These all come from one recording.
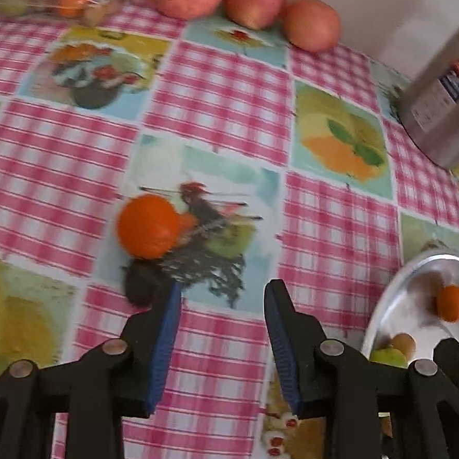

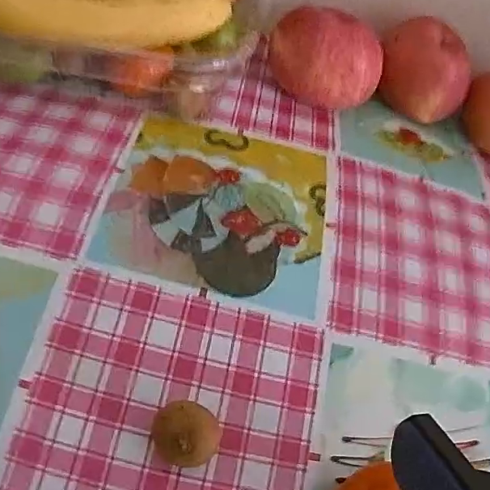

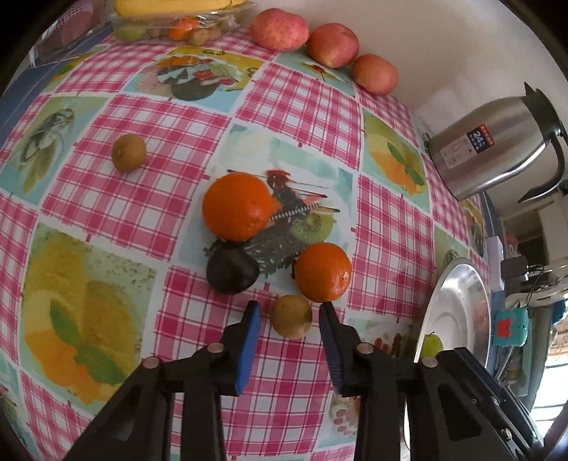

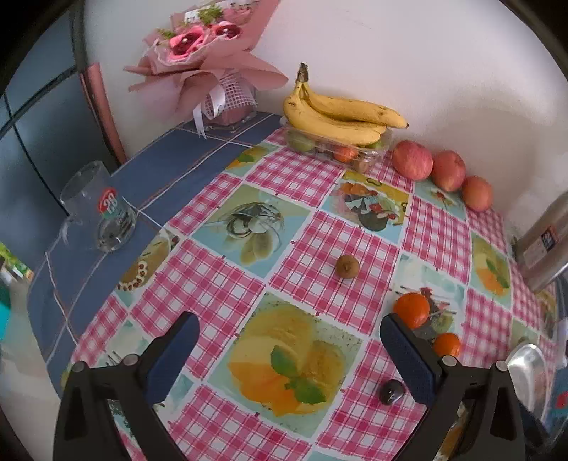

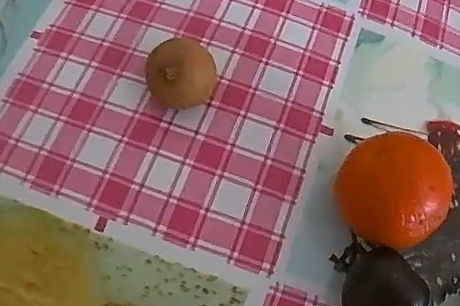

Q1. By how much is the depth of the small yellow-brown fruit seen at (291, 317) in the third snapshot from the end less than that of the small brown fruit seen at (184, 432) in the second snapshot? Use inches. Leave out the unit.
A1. 2.3

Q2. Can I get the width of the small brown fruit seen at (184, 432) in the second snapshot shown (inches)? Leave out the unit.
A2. 1.0

